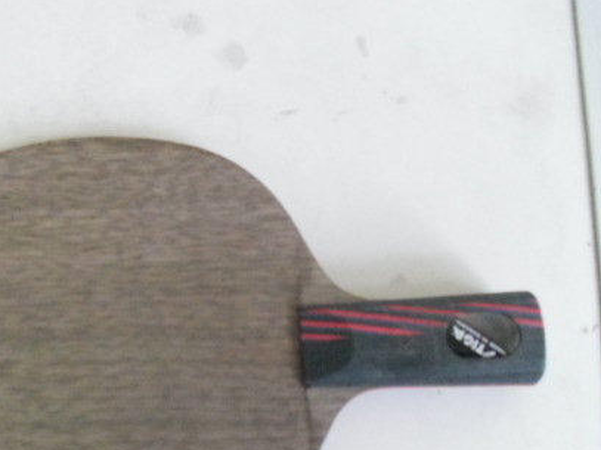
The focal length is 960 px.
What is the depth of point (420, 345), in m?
0.308
